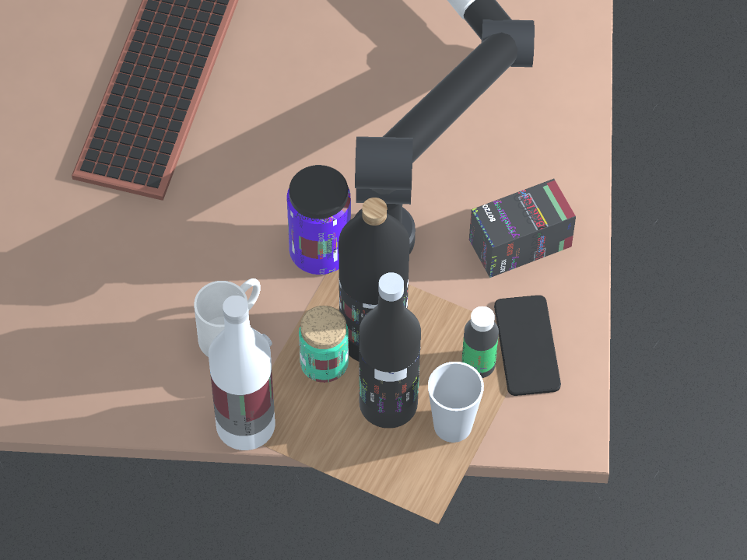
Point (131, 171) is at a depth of 3.29 m.
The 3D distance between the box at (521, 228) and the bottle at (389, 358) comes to 0.33 m.
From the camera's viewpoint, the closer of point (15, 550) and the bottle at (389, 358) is the bottle at (389, 358).
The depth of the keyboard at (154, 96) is 3.35 m.
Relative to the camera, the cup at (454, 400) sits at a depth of 3.10 m.
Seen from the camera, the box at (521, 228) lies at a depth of 3.17 m.
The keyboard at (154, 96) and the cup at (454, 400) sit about 0.63 m from each other.
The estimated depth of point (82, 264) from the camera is 3.23 m.
